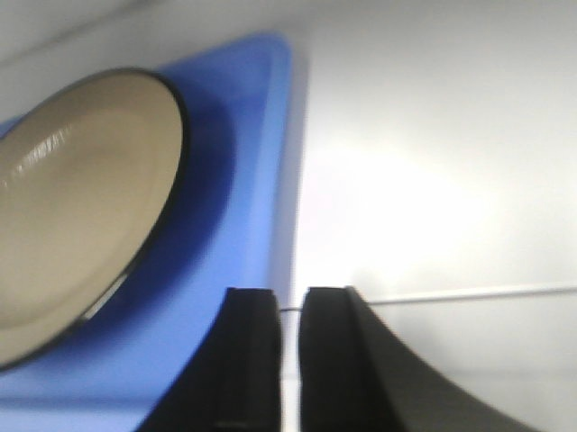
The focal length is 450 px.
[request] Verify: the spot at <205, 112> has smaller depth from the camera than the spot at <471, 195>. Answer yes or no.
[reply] no
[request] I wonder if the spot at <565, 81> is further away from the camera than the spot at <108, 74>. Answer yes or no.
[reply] no
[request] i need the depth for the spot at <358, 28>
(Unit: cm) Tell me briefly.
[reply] Close to 34.4 centimeters.
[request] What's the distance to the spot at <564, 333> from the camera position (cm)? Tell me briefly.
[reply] Roughly 19.3 centimeters from the viewpoint.
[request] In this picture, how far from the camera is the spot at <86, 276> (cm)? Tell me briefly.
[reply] 28.6 centimeters.
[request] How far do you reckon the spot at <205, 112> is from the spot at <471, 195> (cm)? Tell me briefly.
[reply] approx 20.9 centimeters
